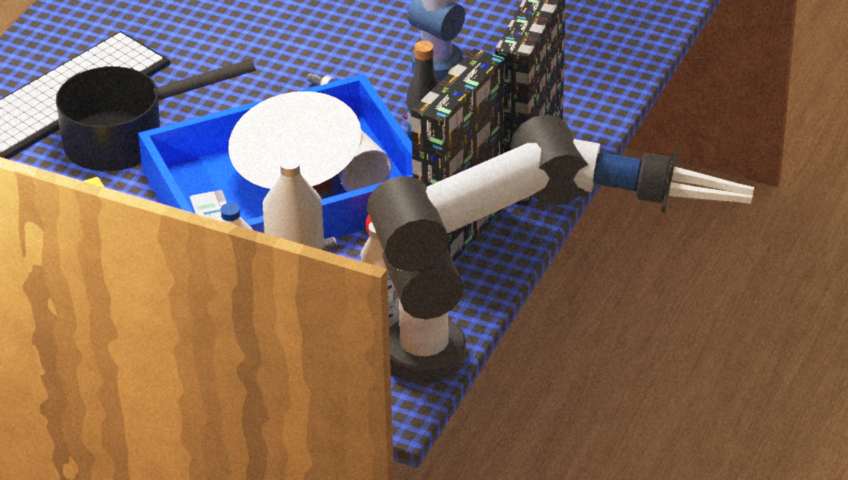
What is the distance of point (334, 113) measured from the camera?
14.032ft

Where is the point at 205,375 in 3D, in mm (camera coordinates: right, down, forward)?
(-311, 193, 3704)

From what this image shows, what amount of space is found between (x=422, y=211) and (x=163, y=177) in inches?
24.39

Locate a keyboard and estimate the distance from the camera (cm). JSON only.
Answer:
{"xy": [38, 96], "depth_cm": 445.5}

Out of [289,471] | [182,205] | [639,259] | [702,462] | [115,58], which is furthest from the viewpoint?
[639,259]

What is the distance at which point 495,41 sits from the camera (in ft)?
15.050

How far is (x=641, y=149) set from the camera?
221.07 inches

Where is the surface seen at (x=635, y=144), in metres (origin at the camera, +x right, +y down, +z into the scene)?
(0.456, -0.206, 5.614)

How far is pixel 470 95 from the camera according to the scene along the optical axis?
156.43 inches

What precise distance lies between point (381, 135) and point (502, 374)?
887 millimetres

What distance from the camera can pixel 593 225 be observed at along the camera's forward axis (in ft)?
17.812

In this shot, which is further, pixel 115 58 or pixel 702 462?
pixel 702 462

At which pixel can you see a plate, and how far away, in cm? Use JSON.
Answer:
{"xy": [296, 134], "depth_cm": 426.9}

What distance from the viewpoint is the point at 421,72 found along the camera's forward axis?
4.198m

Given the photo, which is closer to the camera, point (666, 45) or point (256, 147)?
point (256, 147)

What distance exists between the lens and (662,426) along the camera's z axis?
4963 mm

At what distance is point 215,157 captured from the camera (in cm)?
433.9

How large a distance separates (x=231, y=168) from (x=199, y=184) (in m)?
0.065

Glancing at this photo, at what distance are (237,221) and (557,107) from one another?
0.627m
